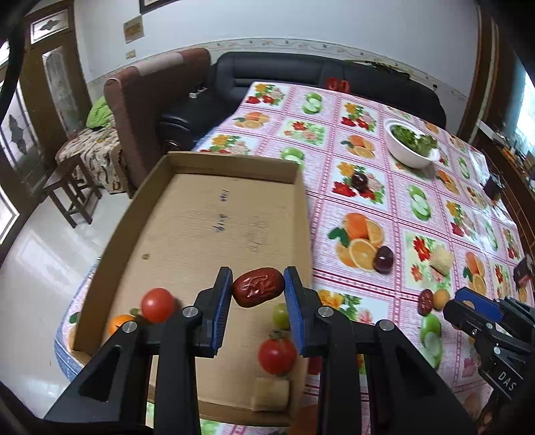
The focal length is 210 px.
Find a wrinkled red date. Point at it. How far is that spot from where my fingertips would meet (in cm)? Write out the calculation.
Where the fingertips would meet: at (257, 273), depth ≈ 13.1 cm
Wrinkled red date: at (258, 291), depth ≈ 10.6 cm
Forward = object depth - fingertip depth = 10.6 - 13.1 = -2.5 cm
Right of the fingertips ≈ 0.1 cm
Down from the fingertips ≈ 0.4 cm
Total distance = sqrt(forward^2 + right^2 + down^2) = sqrt((-2.5)^2 + 0.1^2 + 0.4^2) = 2.5 cm
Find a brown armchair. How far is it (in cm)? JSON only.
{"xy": [150, 110], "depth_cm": 106.0}
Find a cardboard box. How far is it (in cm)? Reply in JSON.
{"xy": [214, 214], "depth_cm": 25.7}
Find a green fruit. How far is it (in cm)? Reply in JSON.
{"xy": [281, 315], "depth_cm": 16.5}
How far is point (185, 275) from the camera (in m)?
0.202
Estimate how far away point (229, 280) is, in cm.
10.9
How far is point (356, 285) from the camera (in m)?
0.201
